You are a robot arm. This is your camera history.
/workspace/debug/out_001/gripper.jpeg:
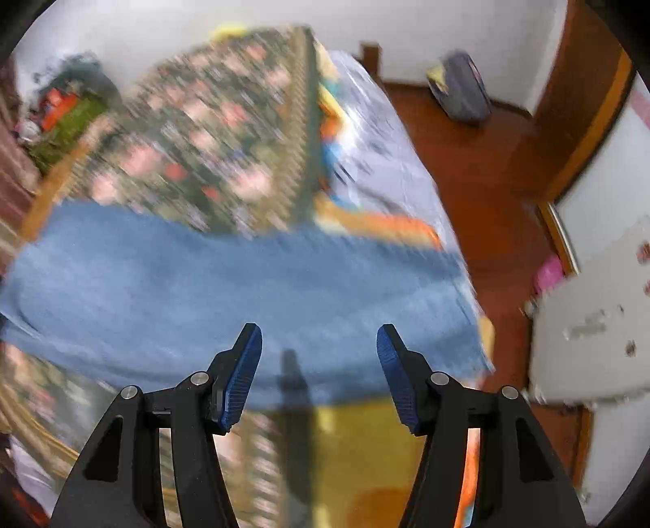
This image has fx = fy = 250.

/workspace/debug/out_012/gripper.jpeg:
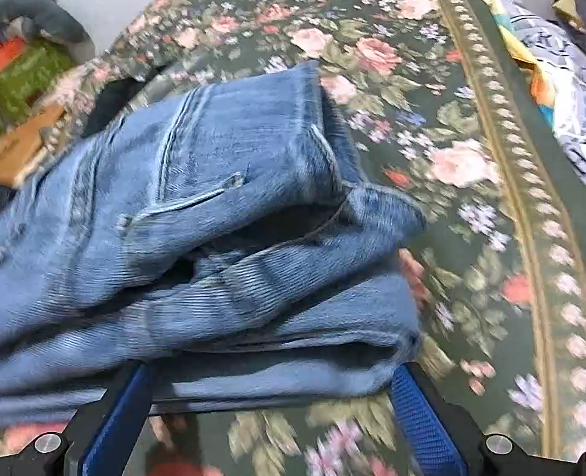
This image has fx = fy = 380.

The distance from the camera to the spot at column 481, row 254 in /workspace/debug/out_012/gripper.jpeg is 21.1 centimetres.
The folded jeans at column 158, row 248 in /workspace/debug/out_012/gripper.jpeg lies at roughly 10.4 centimetres from the camera.
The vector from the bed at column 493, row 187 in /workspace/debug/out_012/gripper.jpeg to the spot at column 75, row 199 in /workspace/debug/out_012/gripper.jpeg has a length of 25.3 centimetres.
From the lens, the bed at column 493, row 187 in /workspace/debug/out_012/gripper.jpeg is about 24.0 centimetres away.
